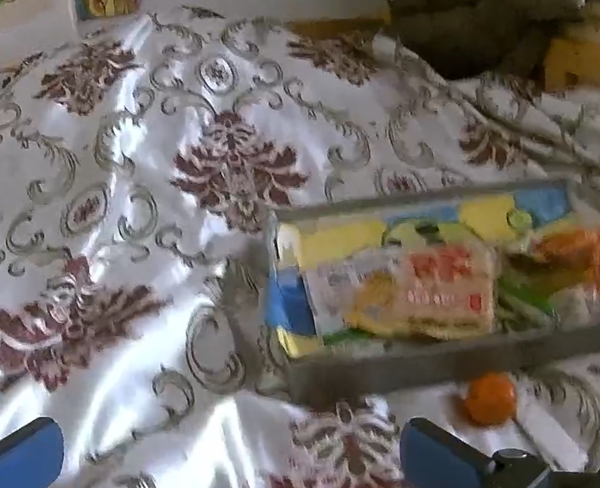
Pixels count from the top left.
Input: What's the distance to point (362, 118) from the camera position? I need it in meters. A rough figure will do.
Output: approx. 0.72 meters
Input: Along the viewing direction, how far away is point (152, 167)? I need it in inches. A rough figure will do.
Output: approx. 23 inches
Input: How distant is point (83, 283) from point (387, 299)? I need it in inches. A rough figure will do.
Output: approx. 11 inches
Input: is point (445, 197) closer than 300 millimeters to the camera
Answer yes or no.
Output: no
